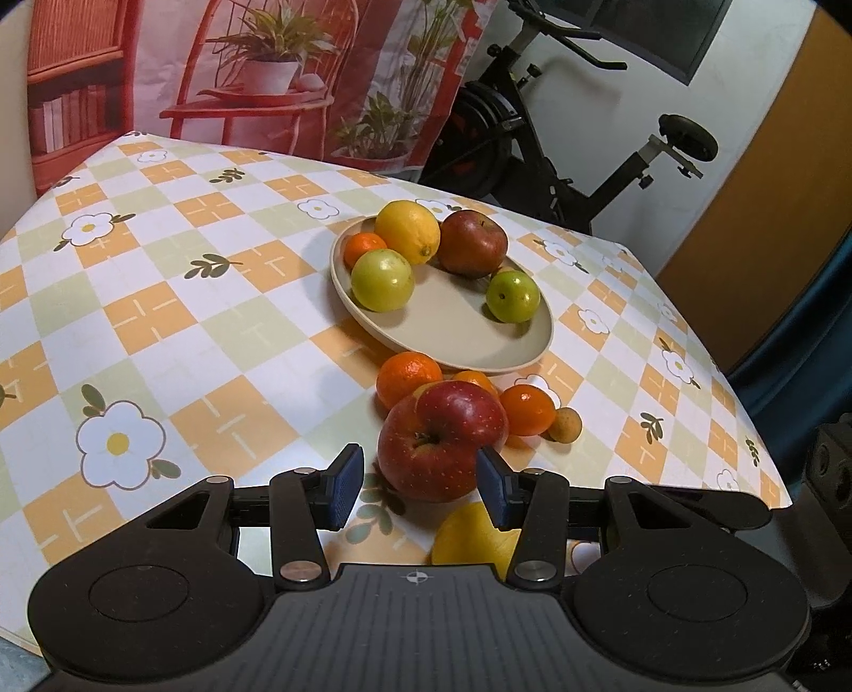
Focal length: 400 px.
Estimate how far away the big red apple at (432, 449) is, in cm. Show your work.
Physical size ≈ 6.6 cm
Opposite edges: (402, 494), (476, 384)
Apparent size = √((476 - 402)² + (494 - 384)²) = 133 px
Depth = focal length · physical size / apparent size = 400 · 6.6 / 133 = 19.8 cm
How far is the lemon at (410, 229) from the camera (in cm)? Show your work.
Physical size ≈ 5.8 cm
Opposite edges: (381, 209), (437, 249)
Apparent size = √((437 - 381)² + (249 - 209)²) = 69 px
Depth = focal length · physical size / apparent size = 400 · 5.8 / 69 = 33.6 cm
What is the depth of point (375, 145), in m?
1.088
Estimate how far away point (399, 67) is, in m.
0.904
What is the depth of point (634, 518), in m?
0.071
